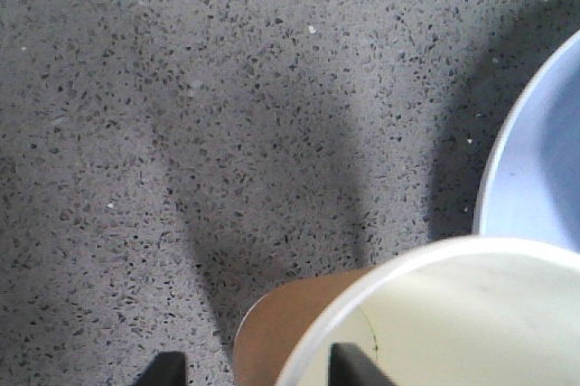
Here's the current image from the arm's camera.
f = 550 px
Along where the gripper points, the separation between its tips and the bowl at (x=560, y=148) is 14 cm.
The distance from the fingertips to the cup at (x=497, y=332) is 7 cm.
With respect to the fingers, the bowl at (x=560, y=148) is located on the right.
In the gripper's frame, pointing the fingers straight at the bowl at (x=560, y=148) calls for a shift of 13 cm to the right and 2 cm up.
